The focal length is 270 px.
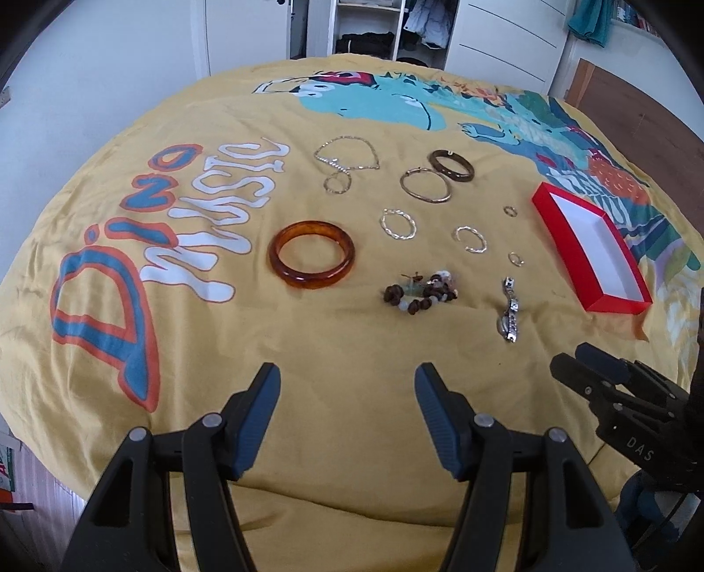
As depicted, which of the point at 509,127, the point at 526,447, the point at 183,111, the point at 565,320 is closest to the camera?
the point at 526,447

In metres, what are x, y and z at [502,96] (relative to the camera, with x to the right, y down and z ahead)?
(0.642, -0.834, 0.755)

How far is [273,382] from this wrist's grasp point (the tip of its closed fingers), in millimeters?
40

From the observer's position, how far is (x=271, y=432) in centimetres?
15.1

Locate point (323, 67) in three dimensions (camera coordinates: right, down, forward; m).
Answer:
(-0.088, -0.819, 0.705)

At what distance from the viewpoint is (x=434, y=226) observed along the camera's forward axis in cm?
27.5

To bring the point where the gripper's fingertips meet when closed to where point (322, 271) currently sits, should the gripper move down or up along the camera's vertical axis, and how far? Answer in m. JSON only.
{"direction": "up", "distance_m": 0.056}

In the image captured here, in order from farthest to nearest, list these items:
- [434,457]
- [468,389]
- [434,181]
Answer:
[434,181]
[468,389]
[434,457]

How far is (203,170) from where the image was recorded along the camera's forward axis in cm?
29.6

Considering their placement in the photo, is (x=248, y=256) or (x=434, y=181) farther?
(x=434, y=181)

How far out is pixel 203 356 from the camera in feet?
0.56

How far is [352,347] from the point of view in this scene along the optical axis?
0.620 ft

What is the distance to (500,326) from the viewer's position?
212mm

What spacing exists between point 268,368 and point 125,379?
0.488 ft

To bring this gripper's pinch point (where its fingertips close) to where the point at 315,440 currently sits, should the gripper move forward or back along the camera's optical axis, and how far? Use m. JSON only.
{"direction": "forward", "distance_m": 0.021}

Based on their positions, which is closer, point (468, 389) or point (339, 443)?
point (339, 443)

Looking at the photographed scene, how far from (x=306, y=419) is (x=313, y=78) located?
33.56 inches

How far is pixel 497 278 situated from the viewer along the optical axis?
0.796ft

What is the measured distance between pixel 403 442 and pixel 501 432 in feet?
0.34

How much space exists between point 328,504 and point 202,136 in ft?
1.71

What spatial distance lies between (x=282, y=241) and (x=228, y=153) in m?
0.21

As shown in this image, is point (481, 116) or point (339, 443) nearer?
point (339, 443)

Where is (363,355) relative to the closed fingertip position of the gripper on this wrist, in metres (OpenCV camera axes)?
(0.011, 0.007, 0.056)

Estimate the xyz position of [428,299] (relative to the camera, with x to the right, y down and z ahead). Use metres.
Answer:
(0.062, 0.002, 0.204)

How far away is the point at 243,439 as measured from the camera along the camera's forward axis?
0.07 metres

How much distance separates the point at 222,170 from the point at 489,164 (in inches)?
16.61

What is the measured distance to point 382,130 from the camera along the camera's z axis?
1.294 feet
